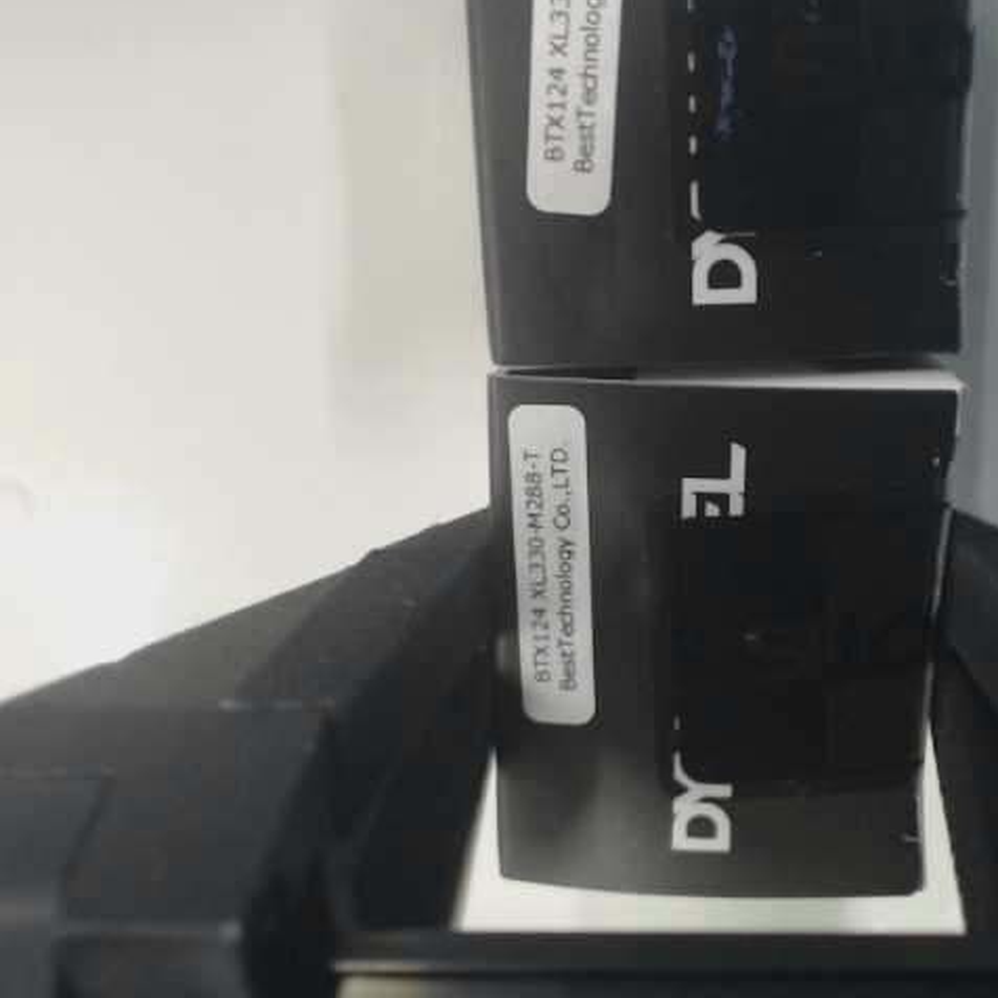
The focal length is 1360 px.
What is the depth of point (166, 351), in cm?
18.4
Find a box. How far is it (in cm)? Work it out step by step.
Position in the image: (724, 170)
Endpoints: (481, 179), (963, 179)
Size in pixels = 963 - 481 = 482 px
Real size: about 4.9 cm
Depth = focal length * real size / size in pixels = 1360 * 4.9 / 482 = 13.8 cm
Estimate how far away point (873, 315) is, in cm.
13.5
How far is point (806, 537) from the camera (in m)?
0.141
